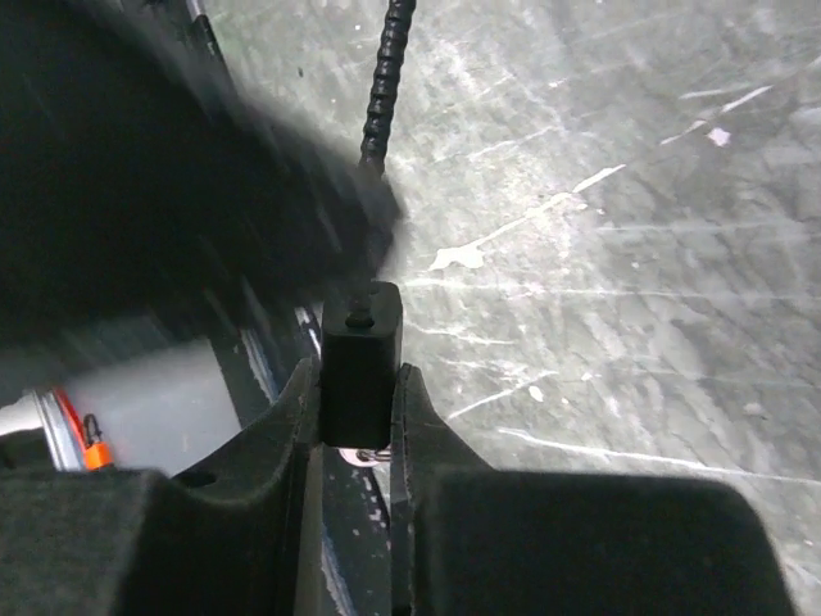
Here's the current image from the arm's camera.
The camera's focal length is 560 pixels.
Prompt: Where in the image do you see the small black block, and how far from the camera (in cm)?
Response: (359,340), 12.1 centimeters

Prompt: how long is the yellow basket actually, not in the image
Response: This image doesn't seem to have a yellow basket in it.

